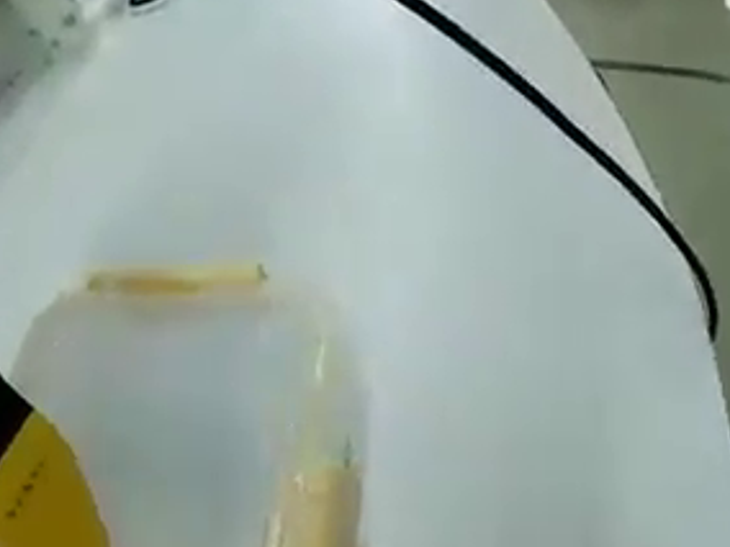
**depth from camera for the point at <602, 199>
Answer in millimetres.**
261mm.

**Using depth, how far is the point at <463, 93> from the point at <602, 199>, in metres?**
0.11m.

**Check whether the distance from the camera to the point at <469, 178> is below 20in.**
Yes.

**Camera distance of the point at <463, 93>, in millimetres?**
324mm.

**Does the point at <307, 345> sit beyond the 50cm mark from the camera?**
No.

